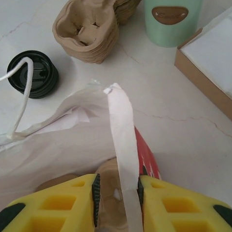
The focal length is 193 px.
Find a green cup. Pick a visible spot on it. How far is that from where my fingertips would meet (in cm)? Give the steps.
Where the fingertips would meet: pixel (118, 183), depth ≈ 9.4 cm
Green cup: pixel (172, 19), depth ≈ 32.2 cm
Ahead = object depth − fingertip depth = 32.2 − 9.4 = 22.8 cm
Right of the fingertips ≈ 9.6 cm
Down from the fingertips ≈ -19.4 cm
Distance = √(ahead² + right² + down²) = √(22.8² + 9.6² + (-19.4)²) = 31.4 cm
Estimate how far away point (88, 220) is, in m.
0.069
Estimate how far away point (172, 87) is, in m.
0.369
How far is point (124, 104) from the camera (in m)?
0.096
